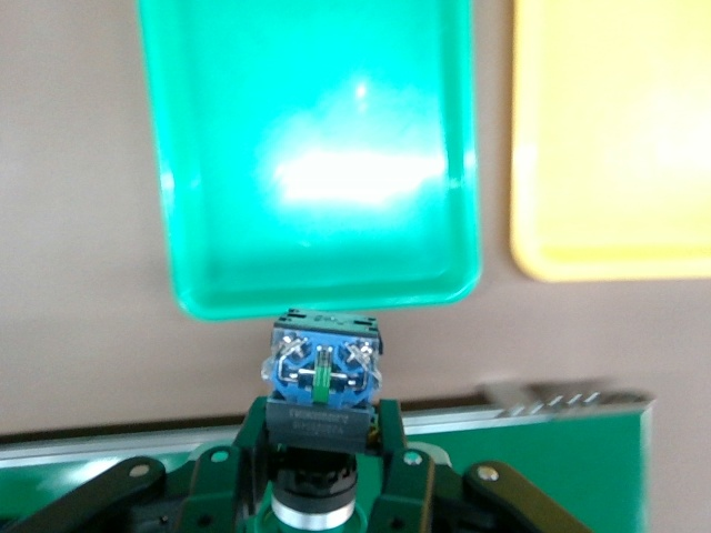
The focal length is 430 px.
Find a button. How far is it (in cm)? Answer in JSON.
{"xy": [322, 383], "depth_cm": 13.8}
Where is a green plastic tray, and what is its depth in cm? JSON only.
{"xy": [201, 167], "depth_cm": 36.2}
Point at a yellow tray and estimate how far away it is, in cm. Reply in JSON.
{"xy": [622, 144], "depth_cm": 36.4}
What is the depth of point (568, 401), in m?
0.340
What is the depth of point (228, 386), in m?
0.389
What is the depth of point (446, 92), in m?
0.354
